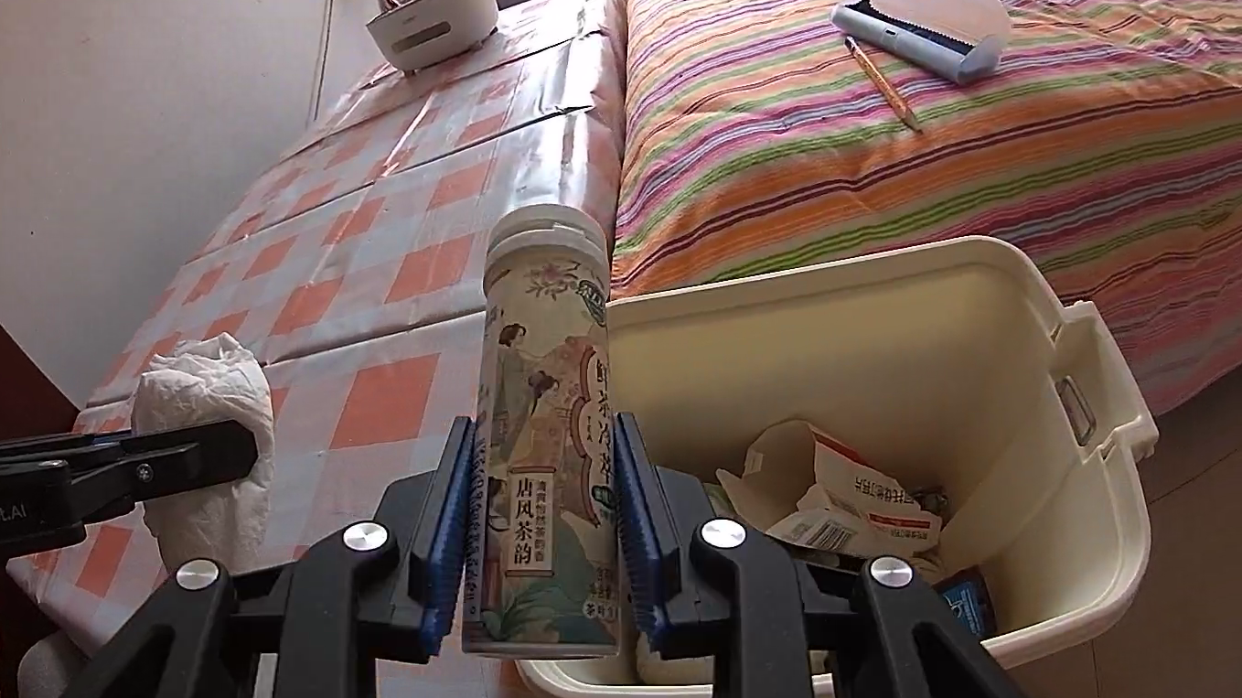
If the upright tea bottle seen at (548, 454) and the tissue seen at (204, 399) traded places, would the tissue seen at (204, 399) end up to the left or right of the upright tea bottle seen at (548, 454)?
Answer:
right
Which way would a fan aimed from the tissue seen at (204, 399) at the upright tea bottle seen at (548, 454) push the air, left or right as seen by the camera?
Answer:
right
